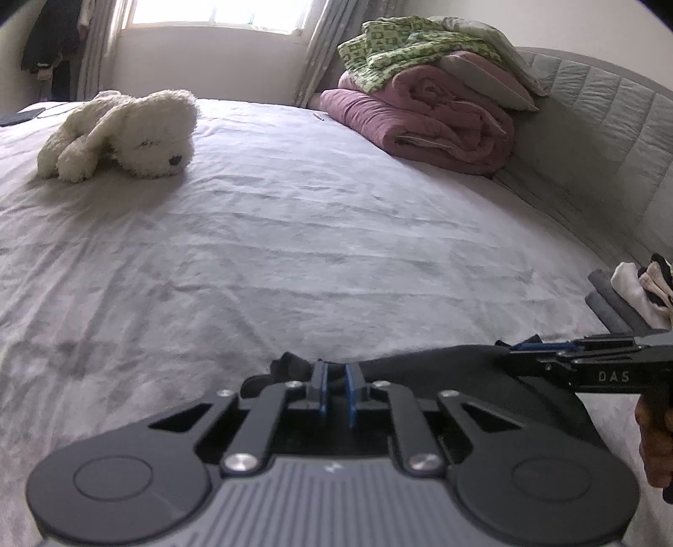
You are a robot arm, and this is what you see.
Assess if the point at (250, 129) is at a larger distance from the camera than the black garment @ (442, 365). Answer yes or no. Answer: Yes
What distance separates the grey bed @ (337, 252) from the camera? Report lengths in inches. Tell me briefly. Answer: Roughly 12.0 in.
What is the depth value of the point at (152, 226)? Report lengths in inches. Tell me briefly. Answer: Depth: 10.2 in.
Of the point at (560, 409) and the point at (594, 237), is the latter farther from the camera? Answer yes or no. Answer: Yes
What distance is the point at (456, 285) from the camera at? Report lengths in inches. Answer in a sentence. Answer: I'd say 12.5 in.
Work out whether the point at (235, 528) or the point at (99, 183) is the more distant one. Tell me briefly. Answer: Farther: the point at (99, 183)
